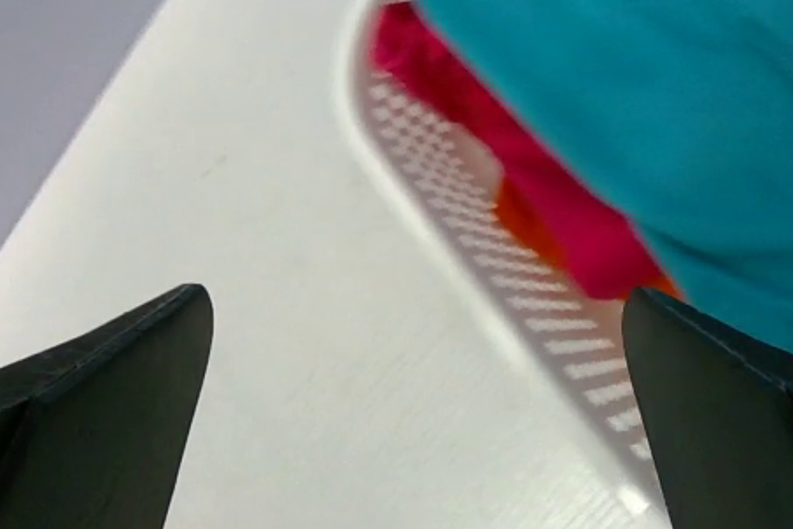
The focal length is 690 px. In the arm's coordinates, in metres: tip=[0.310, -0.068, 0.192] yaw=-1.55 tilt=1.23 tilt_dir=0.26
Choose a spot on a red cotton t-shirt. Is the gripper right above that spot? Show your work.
Red cotton t-shirt: pixel (561, 198)
Where the gripper would land: (647, 351)
Offset right in the picture ≈ -0.017 m
Offset up in the picture ≈ 0.060 m
Picture right, in the arm's axes = (cos(yaw), sin(yaw)) = (cos(-1.55), sin(-1.55)) = (0.021, -1.000)
Picture up, in the arm's axes = (-sin(yaw), cos(yaw)) = (1.000, 0.021)
Move = offset right × picture right + offset up × picture up = -0.017 × (0.021, -1.000) + 0.060 × (1.000, 0.021) = (0.060, 0.018) m
Goal = tip + move = (0.310, -0.068) + (0.060, 0.018) = (0.370, -0.050) m
Length of the move = √(0.060² + 0.018²) = 0.063 m
Lined up (within 0.02 m)? 0.063 ≥ 0.02, so no
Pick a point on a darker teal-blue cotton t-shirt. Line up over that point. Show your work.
Darker teal-blue cotton t-shirt: pixel (701, 49)
Where the gripper would land: (647, 351)
Offset right in the picture ≈ 0.051 m
Offset up in the picture ≈ 0.091 m
Picture right, in the arm's axes = (cos(yaw), sin(yaw)) = (cos(-1.55), sin(-1.55)) = (0.021, -1.000)
Picture up, in the arm's axes = (-sin(yaw), cos(yaw)) = (1.000, 0.021)
Move = offset right × picture right + offset up × picture up = 0.051 × (0.021, -1.000) + 0.091 × (1.000, 0.021) = (0.092, -0.049) m
Goal = tip + move = (0.310, -0.068) + (0.092, -0.049) = (0.402, -0.117) m
Length of the move = √(0.092² + (-0.049)²) = 0.104 m
Lined up before moving (within 0.02 m)? 0.104 ≥ 0.02, so no
